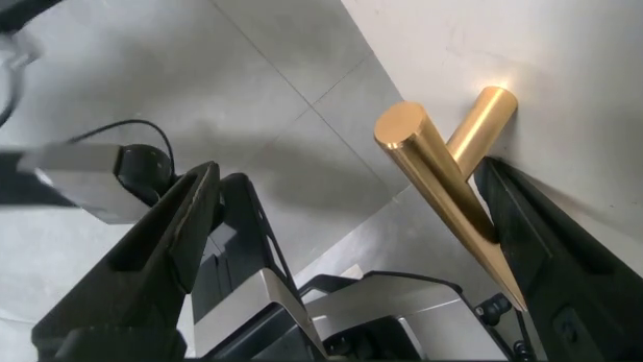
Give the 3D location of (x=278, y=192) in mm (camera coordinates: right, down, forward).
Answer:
(-100, 27, 810)

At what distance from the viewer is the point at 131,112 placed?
572 mm

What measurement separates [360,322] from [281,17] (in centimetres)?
54.6

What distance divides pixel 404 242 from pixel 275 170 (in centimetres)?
40.3

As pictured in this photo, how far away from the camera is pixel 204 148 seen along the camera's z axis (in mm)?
658

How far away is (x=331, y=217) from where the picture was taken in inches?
36.95

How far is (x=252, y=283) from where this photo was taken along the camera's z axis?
43.3 centimetres

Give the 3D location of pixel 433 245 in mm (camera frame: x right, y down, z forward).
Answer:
(280, 161, 845)

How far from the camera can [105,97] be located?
1.773ft

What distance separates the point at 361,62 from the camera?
59.2 centimetres

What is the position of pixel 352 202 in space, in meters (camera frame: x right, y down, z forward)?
(0.086, 0.059, 0.915)

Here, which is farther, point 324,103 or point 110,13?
point 324,103

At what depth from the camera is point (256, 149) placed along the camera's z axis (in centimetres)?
69.6

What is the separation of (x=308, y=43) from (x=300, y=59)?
0.030m

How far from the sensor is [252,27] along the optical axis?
510 millimetres

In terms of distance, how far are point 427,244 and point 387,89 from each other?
0.420m

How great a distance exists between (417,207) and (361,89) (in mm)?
422

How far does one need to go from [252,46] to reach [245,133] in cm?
17.7

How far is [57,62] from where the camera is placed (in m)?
0.490

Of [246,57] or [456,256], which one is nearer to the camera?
[246,57]

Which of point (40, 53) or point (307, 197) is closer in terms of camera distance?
point (40, 53)
